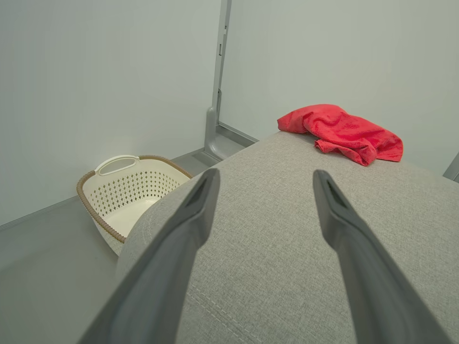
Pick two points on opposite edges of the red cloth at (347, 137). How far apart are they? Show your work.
Actual size ≈ 24.3 cm
Opposite edges: (293, 111), (397, 161)
Size in the image = √((397 - 293)² + (161 - 111)²) = 115 px
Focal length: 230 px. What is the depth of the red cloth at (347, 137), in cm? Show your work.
Distance from the camera = focal length · actual size / size in the image = 230 · 24.3 / 115 = 48.6 cm
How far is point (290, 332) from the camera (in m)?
0.198
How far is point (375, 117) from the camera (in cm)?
79.8
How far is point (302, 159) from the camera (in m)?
0.420
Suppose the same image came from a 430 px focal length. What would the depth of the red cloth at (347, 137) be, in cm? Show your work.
Distance from the camera = focal length · actual size / size in the image = 430 · 24.3 / 115 = 90.9 cm
